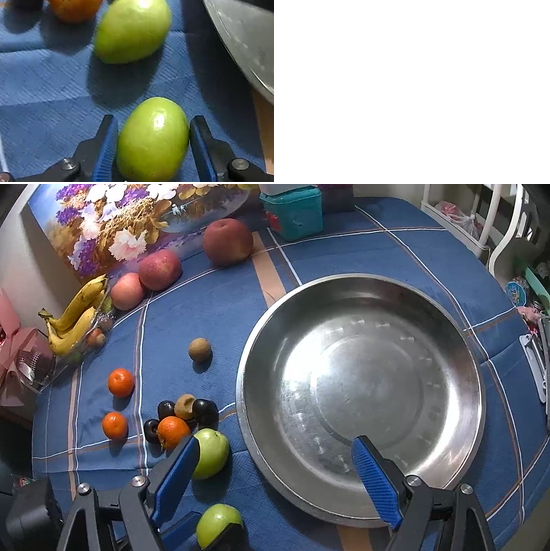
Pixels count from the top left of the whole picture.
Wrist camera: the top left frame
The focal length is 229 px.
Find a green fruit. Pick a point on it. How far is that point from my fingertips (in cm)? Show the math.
Where the fingertips would meet: at (150, 119), depth: about 13.1 cm
Green fruit: at (153, 141), depth: about 10.1 cm
Ahead = object depth - fingertip depth = 10.1 - 13.1 = -3.0 cm
Right of the fingertips: about 0.1 cm
Down from the fingertips: about 0.3 cm
Distance = sqrt(ahead^2 + right^2 + down^2) = sqrt((-3.0)^2 + 0.1^2 + 0.3^2) = 3.0 cm
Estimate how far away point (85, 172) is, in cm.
7.3
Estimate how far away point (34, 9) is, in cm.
13.2
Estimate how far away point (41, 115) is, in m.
0.124
